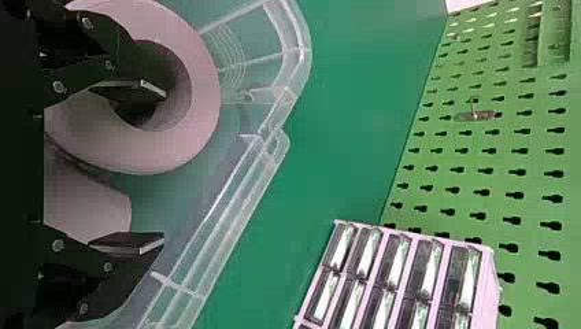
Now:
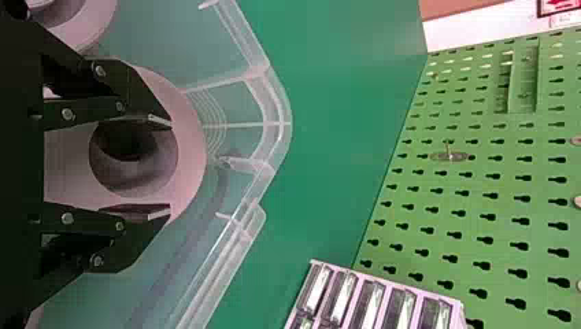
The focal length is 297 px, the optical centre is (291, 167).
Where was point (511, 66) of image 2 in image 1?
[541, 17]
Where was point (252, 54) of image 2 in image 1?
out of view
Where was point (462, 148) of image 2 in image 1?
[487, 106]
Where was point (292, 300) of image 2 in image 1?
[317, 259]
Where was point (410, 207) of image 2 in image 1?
[434, 169]
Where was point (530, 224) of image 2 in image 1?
[565, 176]
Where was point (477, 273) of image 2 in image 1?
[507, 228]
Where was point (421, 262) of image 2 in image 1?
[447, 221]
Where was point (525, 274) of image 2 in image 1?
[559, 226]
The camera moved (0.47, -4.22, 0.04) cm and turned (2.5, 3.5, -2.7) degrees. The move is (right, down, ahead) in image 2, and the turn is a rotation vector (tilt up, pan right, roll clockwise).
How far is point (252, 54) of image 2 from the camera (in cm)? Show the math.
Same point in image 1: out of view, so can't triangulate
Depth ≈ 18.5 cm
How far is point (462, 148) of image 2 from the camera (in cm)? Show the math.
Same point in image 1: (487, 106)
Lens distortion: small
Corrected for the turn = (487, 106) rotated by (-2.5, -3.5, 2.7) degrees = (463, 130)
Disparity in y = 130 - 148 = -18 px
Pixels from centre = 130 - 167 = -37 px
Depth = (focal length × move down - pixels from centre × move ahead) / disparity = (297 × (-4.22) - (-37) × 0.04) / (-18) = (-1253.34 - (-1.48)) / (-18) = -1251.86 / (-18) = 69.5 cm
